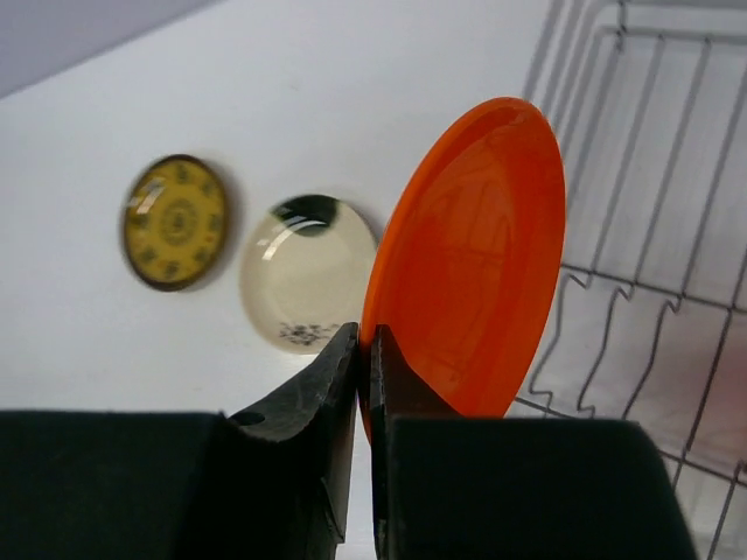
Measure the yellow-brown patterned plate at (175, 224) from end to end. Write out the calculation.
Real size: about 15.5 cm
Opposite edges: (175, 155), (175, 289)
Size in the image = 289 - 155 = 134 px
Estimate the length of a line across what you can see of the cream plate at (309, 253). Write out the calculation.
Real size: about 15.5 cm
Opposite edges: (287, 350), (323, 196)
Size in the image = sqrt((323 - 287)^2 + (350 - 196)^2) = 158 px
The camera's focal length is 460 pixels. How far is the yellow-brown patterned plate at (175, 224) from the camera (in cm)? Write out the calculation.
Depth = focal length * real size / size in the image = 460 * 15.5 / 134 = 53.2 cm
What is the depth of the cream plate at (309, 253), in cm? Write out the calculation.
Depth = focal length * real size / size in the image = 460 * 15.5 / 158 = 45.1 cm
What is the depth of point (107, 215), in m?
0.576
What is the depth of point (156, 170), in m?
0.533
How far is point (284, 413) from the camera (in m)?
0.077
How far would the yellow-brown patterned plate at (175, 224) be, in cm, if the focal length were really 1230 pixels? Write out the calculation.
Depth = focal length * real size / size in the image = 1230 * 15.5 / 134 = 142.3 cm
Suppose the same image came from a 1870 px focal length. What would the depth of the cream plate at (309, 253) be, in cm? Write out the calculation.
Depth = focal length * real size / size in the image = 1870 * 15.5 / 158 = 183.4 cm
